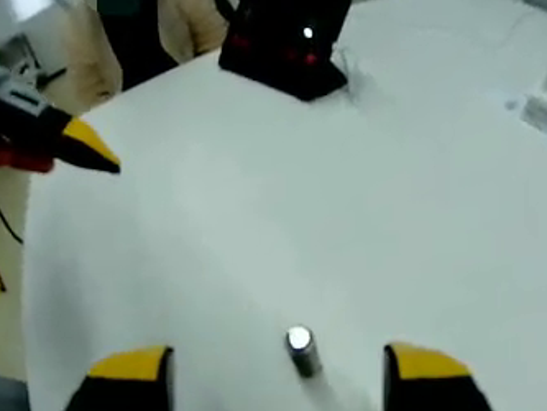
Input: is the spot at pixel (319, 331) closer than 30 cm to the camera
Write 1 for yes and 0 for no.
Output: 1
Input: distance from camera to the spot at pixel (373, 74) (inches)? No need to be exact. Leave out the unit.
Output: 17
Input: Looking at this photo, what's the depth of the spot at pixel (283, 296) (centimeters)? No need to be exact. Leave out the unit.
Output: 24
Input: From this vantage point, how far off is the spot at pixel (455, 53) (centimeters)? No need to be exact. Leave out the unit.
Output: 45
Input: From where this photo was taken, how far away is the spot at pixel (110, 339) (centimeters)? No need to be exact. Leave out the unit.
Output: 24
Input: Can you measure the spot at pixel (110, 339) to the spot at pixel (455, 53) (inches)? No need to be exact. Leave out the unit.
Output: 23
